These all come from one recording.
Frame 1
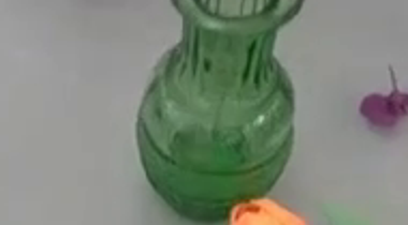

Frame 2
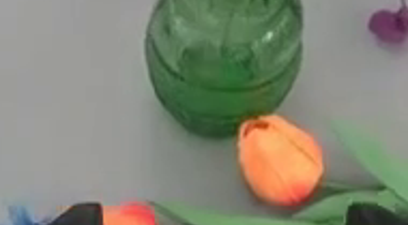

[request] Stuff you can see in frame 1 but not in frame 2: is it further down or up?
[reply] Up.
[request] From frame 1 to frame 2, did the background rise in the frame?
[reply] Yes.
